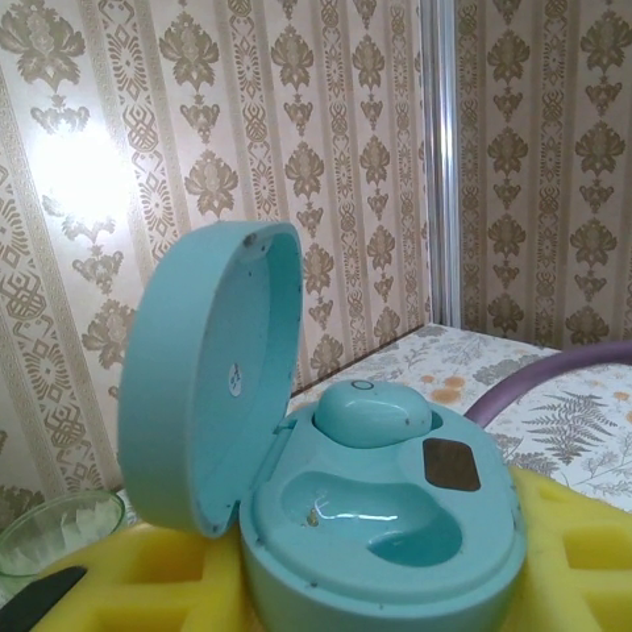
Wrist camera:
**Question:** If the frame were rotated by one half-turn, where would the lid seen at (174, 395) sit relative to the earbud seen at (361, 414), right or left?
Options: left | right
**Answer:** right

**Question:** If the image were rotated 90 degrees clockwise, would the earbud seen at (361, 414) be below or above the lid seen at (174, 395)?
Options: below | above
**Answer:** below

